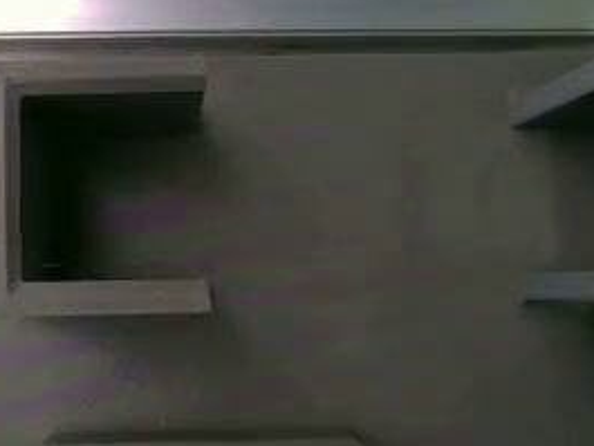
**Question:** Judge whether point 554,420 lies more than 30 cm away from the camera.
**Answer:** No.

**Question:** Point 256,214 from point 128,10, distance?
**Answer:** 4.9 cm.

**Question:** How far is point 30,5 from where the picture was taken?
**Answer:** 17.4 cm.

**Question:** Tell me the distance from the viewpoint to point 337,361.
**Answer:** 17.2 cm.

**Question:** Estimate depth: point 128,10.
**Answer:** 17.6 cm.

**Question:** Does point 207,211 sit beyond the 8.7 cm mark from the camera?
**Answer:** Yes.

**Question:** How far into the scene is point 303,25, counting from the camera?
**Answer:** 18.1 cm.

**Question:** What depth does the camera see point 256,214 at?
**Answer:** 17.1 cm.

